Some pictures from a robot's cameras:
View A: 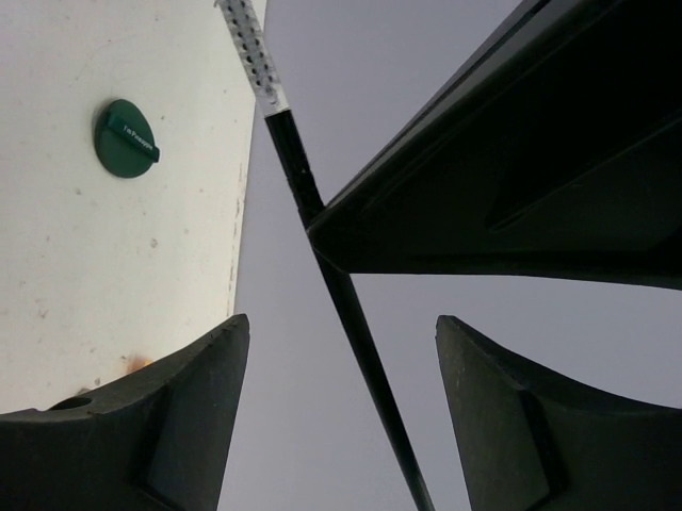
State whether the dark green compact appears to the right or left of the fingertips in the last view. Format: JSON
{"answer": "left"}
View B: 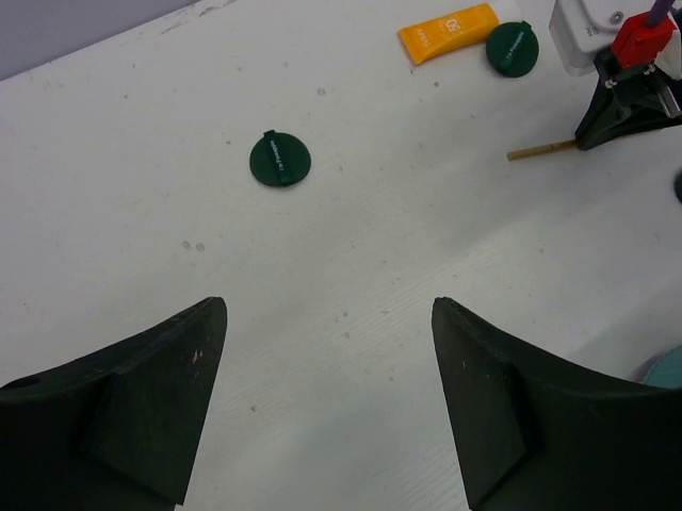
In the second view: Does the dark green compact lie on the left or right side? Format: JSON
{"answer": "right"}
